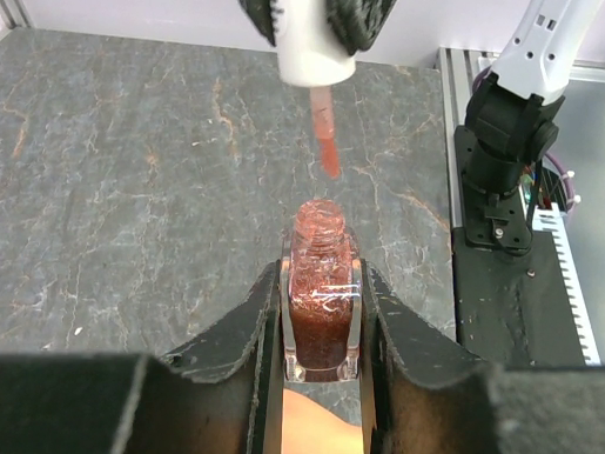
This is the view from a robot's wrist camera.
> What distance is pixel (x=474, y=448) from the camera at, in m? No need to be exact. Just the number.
0.04
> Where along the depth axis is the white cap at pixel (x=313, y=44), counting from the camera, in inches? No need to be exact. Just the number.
3
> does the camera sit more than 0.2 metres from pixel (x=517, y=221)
yes
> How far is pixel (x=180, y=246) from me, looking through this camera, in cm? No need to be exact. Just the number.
50
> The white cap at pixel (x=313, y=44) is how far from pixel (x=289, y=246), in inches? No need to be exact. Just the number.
2
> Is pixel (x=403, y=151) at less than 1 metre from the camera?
yes
